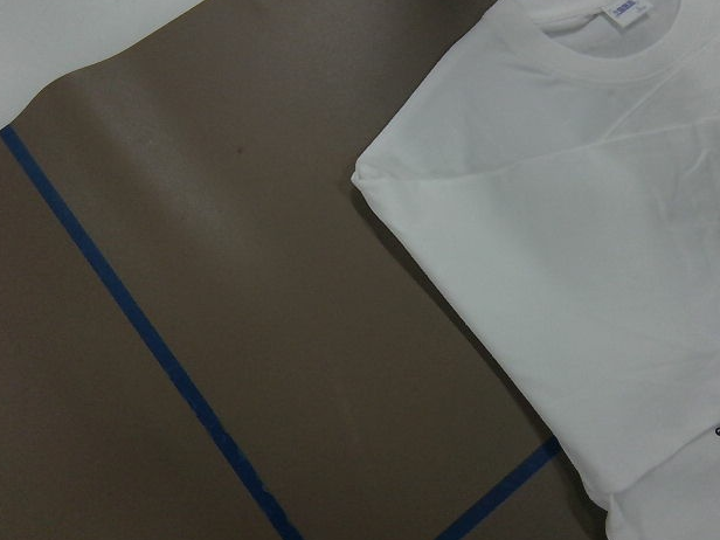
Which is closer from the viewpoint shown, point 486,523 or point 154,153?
point 486,523

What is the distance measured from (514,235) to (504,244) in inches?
0.40

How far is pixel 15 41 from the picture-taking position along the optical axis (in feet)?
1.386

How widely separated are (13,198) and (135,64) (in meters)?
0.127

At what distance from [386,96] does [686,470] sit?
31.9 cm

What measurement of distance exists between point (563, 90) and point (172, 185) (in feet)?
0.956

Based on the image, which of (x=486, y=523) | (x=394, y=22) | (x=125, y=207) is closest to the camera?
(x=486, y=523)

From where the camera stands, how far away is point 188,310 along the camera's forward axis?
0.361 metres

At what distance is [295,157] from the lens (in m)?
0.386

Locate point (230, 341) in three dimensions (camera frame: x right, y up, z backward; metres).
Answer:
(-0.085, -0.047, -0.357)

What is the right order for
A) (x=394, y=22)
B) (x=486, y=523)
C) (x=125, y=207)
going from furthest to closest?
(x=394, y=22) > (x=125, y=207) > (x=486, y=523)

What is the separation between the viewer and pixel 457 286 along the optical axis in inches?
14.39

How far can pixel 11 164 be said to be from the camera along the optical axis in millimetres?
381

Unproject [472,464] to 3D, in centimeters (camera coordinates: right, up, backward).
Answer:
(7.1, -12.3, -34.3)

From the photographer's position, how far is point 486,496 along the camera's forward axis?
1.110 ft

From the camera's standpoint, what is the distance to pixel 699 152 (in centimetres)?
39.0

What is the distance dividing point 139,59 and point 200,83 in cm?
5.0

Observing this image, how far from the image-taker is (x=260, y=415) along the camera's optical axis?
13.67 inches

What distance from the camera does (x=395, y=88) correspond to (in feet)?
1.310

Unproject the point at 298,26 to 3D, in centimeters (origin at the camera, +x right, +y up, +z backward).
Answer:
(-4.6, 18.3, -40.9)

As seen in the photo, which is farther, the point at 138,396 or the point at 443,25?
the point at 443,25

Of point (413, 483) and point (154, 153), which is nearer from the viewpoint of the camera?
point (413, 483)

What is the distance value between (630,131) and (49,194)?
1.358 feet
